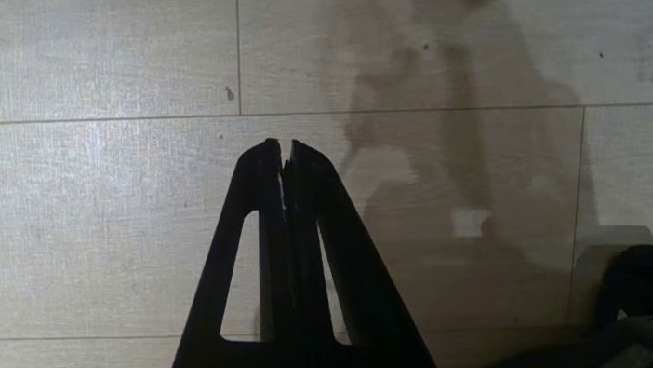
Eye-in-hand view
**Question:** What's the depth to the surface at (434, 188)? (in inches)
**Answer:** It's roughly 21.1 in from the lens.

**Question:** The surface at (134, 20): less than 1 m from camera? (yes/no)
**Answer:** yes

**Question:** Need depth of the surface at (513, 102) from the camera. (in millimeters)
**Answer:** Maybe 531 mm.

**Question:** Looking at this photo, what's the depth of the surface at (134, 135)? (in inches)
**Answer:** Roughly 19.4 in from the viewpoint.

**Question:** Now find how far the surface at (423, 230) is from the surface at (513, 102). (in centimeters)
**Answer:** Best guess: 12.9 cm.

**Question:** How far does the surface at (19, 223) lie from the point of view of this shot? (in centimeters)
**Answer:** I'd estimate 49.2 cm.

